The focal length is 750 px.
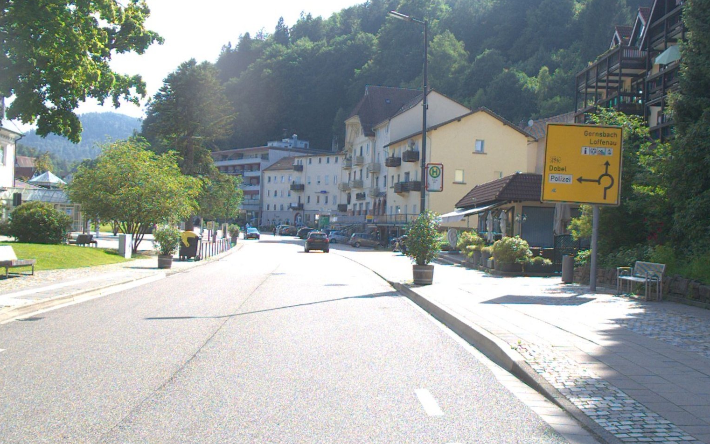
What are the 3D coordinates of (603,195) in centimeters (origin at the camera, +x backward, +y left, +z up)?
(-1967, -650, 65)

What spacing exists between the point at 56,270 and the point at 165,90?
5209cm

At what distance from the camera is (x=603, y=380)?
7562mm

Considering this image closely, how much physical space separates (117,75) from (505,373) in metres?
32.9

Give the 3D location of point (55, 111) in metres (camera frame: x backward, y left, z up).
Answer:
(-35.02, 13.87, 4.87)

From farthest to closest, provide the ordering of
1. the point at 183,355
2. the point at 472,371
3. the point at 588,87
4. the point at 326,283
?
the point at 588,87 > the point at 326,283 > the point at 183,355 > the point at 472,371

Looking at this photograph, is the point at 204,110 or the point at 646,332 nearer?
the point at 646,332

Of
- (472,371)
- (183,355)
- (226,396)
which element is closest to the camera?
(226,396)

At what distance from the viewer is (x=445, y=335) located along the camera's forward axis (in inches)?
447

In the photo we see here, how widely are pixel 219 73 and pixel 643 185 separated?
59.3 m

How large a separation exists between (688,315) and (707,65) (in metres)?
9.57

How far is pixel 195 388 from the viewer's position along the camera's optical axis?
24.5ft

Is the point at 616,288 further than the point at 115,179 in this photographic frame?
No

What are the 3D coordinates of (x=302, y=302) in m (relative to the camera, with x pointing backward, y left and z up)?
(-16.54, 1.14, -1.68)

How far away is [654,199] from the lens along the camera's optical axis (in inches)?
848

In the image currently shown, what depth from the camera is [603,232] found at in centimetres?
2319

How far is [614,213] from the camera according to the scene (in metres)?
23.0

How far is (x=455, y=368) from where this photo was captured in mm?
8559

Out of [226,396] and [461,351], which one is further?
[461,351]

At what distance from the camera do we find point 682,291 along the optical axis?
1671 centimetres

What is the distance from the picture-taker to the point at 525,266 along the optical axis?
28400 mm

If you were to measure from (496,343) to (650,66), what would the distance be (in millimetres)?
41208

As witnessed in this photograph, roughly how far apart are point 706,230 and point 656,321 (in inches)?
288
